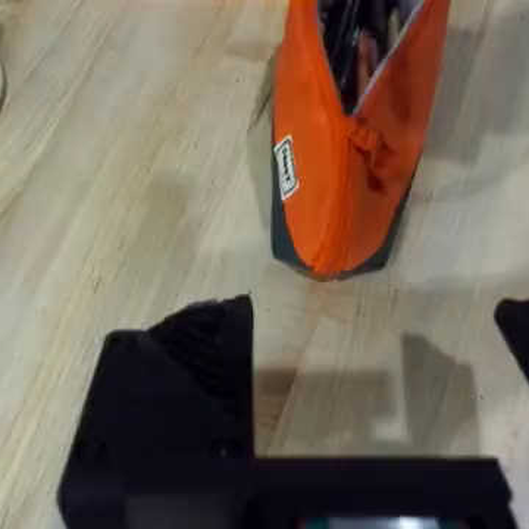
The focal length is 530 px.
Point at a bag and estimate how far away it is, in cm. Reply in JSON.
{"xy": [348, 146], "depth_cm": 28.2}
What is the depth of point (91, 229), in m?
0.373
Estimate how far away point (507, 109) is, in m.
0.392
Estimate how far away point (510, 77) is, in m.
0.399
